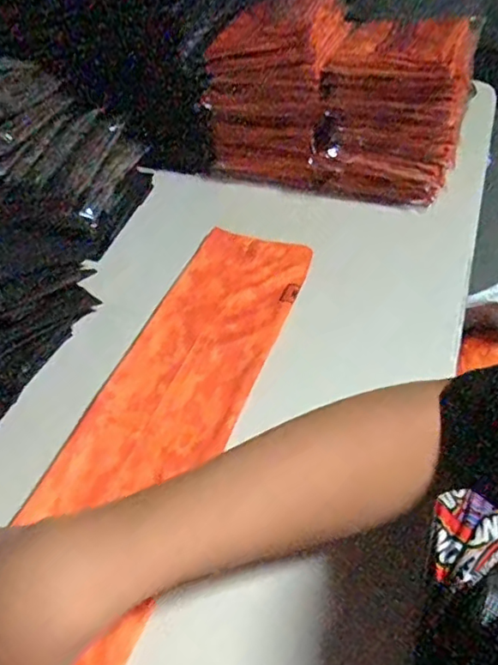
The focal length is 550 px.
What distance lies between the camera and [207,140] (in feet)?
2.17

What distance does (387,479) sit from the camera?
0.31 metres

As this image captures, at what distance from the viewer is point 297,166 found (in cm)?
64.6

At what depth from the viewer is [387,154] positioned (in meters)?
0.60

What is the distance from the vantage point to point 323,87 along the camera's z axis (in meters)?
0.58

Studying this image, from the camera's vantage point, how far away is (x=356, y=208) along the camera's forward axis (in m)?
0.65

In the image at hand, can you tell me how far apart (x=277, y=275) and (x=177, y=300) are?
0.10 metres

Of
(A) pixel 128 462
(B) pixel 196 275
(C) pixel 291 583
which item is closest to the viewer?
(C) pixel 291 583

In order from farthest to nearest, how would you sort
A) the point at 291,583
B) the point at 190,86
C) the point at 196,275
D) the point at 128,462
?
the point at 190,86, the point at 196,275, the point at 128,462, the point at 291,583

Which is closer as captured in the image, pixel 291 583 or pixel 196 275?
pixel 291 583

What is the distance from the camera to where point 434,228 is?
2.122 ft

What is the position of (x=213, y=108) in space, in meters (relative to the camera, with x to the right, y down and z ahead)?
(-0.041, -0.254, 0.642)

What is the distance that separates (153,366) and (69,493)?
131 mm

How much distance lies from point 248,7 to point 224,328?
0.39 meters

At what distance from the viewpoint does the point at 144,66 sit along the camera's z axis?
2.031 ft

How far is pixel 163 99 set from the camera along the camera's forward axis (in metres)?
0.64

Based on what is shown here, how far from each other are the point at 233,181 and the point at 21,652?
0.56m

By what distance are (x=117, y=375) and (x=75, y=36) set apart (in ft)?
1.26

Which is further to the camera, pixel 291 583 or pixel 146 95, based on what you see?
pixel 146 95

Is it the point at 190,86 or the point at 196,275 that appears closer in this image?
the point at 196,275

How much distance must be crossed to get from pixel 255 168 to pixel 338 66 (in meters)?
0.14

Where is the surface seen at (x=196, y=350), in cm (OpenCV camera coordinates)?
(-4.7, 1.6, 50.0)

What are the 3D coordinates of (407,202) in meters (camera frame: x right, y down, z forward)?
(0.178, -0.146, 0.625)
